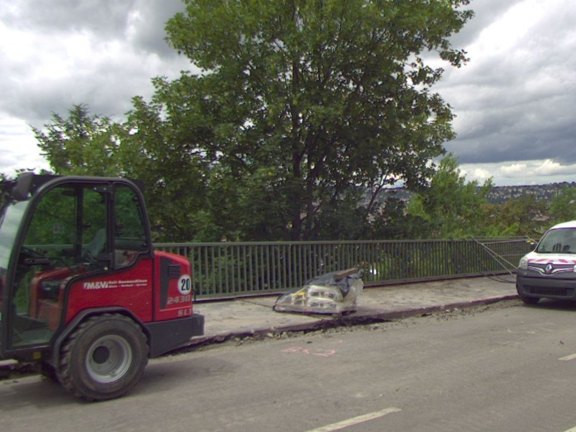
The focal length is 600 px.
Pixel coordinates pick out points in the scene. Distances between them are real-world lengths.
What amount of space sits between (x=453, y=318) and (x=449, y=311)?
909 mm

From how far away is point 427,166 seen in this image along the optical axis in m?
18.2

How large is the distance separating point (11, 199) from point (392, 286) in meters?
9.51

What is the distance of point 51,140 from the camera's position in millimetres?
22922

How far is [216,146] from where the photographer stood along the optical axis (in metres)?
15.8

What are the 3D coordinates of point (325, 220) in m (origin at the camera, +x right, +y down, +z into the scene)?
(0.91, 0.10, 14.17)

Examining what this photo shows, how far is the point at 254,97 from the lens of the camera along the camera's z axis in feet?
51.1

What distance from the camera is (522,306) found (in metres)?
11.6

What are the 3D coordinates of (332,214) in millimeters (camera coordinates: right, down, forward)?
(1071, -30, 14126)

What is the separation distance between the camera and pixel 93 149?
51.3 feet

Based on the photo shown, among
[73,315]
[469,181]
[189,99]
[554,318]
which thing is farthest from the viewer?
[469,181]

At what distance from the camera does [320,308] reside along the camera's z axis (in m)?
9.88

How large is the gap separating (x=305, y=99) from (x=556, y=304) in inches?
265

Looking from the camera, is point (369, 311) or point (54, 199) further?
point (369, 311)

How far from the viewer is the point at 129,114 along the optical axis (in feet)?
45.6

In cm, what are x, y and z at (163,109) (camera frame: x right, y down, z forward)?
(-271, -226, 1346)

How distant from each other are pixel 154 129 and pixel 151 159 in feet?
2.70

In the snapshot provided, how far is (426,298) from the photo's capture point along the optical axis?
11753mm

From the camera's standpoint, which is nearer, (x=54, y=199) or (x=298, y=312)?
(x=54, y=199)

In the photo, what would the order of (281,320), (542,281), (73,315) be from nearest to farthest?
(73,315)
(281,320)
(542,281)

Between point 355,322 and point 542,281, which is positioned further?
point 542,281

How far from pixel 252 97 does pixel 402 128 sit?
4118 mm

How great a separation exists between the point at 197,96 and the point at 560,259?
8591 millimetres
